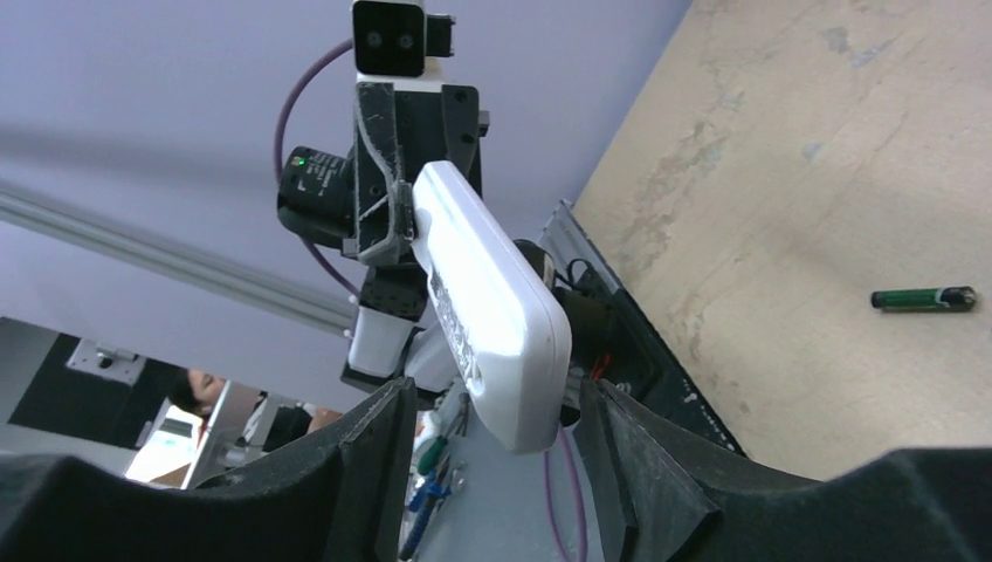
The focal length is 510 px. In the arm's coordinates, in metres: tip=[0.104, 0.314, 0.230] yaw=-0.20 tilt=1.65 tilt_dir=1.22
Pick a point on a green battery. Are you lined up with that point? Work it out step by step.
Green battery: pixel (952, 299)
Going straight down, the gripper lands at: (498, 377)
Error right in the picture ≈ 0.067 m
Error up in the picture ≈ 0.082 m
Picture right, in the arm's axes = (cos(yaw), sin(yaw)) = (cos(-0.20), sin(-0.20)) = (0.980, -0.199)
Picture up, in the arm's axes = (-sin(yaw), cos(yaw)) = (0.199, 0.980)
Move = error right * picture right + error up * picture up = 0.067 * (0.980, -0.199) + 0.082 * (0.199, 0.980) = (0.082, 0.067) m
Target = tip + move = (0.104, 0.314) + (0.082, 0.067) = (0.186, 0.381) m
Length of the move = sqrt(0.082^2 + 0.067^2) = 0.106 m
Lined up (within 0.02 m)? 0.106 >= 0.02, so no
